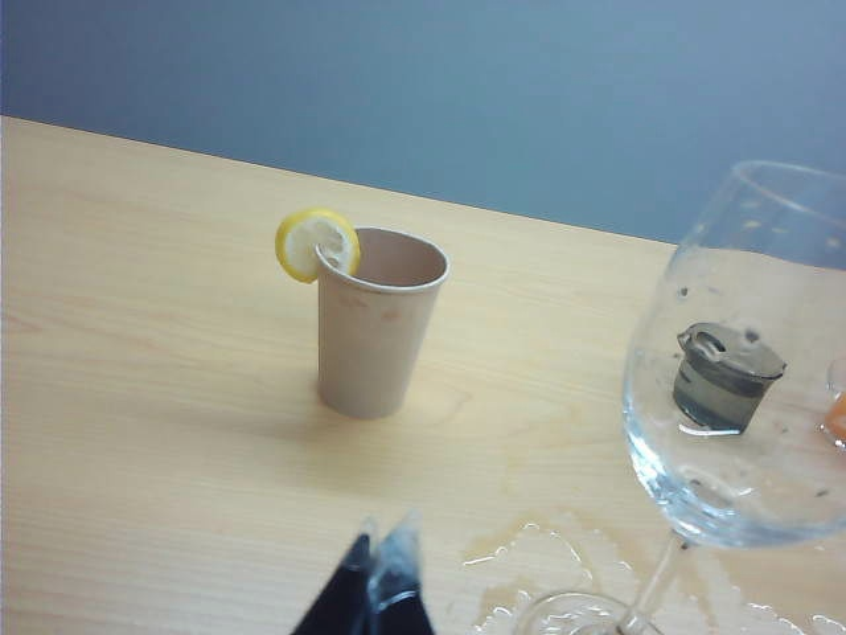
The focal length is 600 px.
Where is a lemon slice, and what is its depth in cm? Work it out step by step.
Position in the image: (319, 244)
Endpoints: (275, 252), (357, 237)
Apparent size = √((357 - 275)² + (252 - 237)²) = 83 px
Physical size ≈ 4.4 cm
Depth = focal length × physical size / apparent size = 600 × 4.4 / 83 = 31.8 cm
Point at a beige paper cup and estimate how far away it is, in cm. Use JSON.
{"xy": [377, 322], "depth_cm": 30.6}
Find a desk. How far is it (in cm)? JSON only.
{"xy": [159, 396], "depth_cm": 33.2}
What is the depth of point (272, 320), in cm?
41.9
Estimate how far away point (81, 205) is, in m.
0.520
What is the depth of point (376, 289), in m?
0.293
